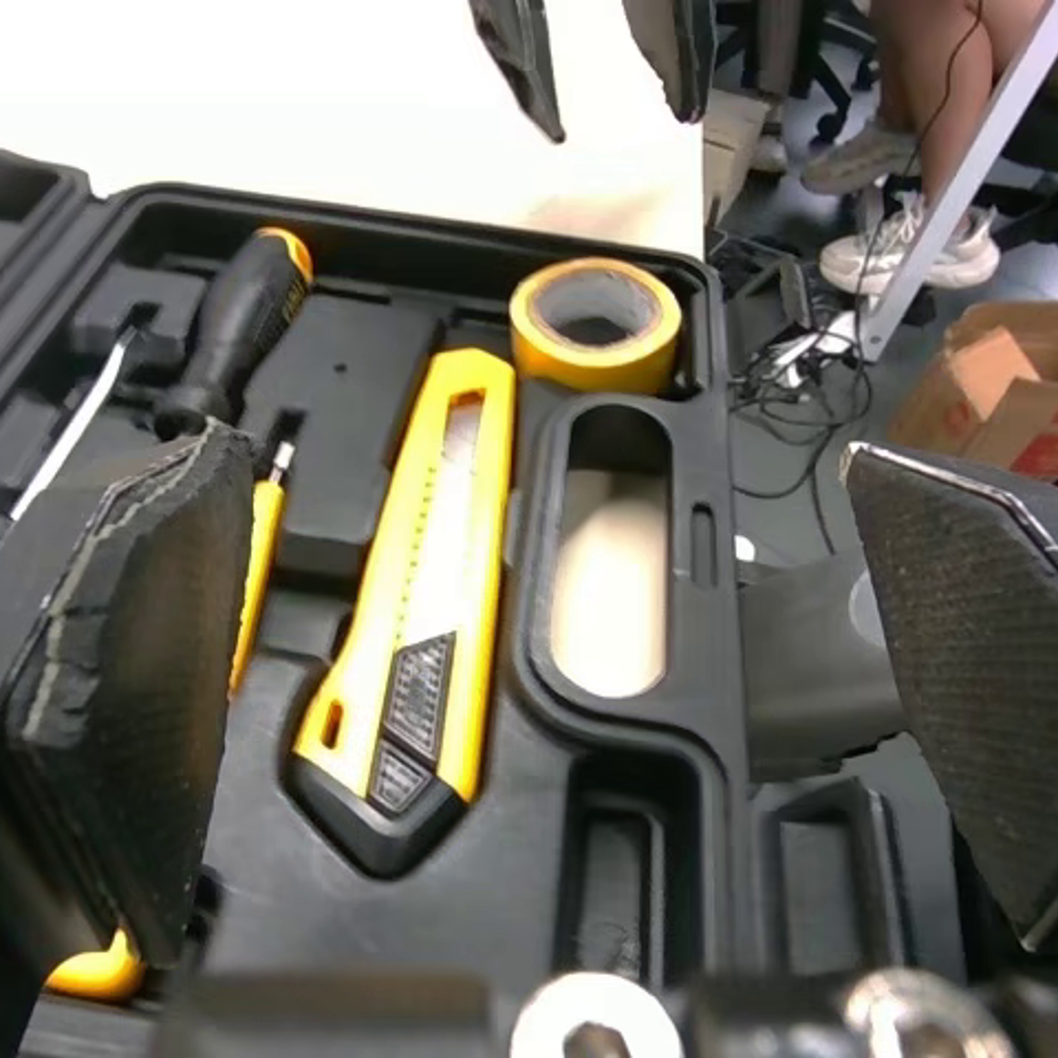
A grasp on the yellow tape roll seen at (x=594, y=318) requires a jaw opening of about 44 mm.
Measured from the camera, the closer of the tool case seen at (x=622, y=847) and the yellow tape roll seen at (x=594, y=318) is the tool case.
